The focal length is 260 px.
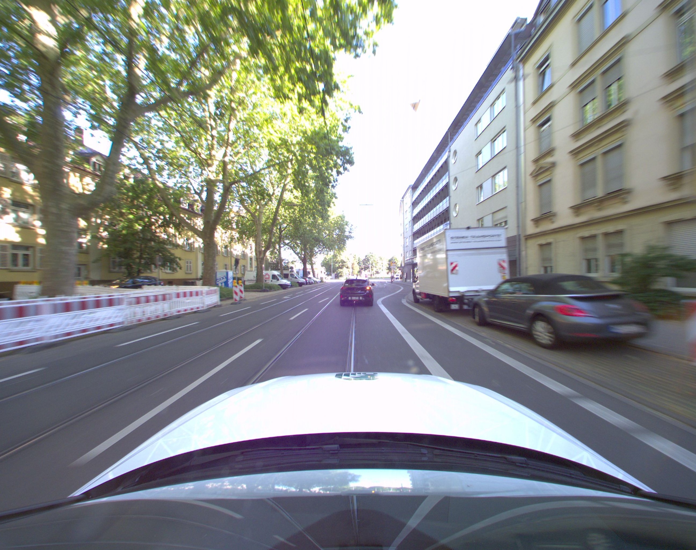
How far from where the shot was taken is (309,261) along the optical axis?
229 feet

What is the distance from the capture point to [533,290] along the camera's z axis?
19.0 ft

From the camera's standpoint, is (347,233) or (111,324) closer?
(111,324)

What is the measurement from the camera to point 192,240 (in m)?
35.8

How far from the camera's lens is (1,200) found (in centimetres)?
1661

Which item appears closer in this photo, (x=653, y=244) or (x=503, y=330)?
(x=503, y=330)

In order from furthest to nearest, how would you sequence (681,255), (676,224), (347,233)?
(347,233)
(676,224)
(681,255)

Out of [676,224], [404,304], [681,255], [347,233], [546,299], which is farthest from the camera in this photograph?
[347,233]

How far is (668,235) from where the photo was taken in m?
8.71

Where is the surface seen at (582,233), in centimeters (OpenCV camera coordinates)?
(1058, -183, 1202)

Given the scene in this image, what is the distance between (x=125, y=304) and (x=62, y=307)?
1807 mm

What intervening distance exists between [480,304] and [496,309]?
2.14 ft

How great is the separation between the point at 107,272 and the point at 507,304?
1228 inches

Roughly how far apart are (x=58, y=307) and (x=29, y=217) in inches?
787

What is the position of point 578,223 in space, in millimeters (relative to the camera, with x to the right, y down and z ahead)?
(10447, -2293, 12043)

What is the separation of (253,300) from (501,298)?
16.2 metres

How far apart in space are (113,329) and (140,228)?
61.4ft

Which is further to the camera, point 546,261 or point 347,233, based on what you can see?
point 347,233

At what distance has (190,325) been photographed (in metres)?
8.59

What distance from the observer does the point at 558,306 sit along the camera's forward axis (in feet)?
16.8

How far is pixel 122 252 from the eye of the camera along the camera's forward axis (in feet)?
79.0

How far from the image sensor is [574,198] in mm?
12416

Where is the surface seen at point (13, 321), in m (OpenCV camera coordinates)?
(-8.88, 1.24, 6.81)
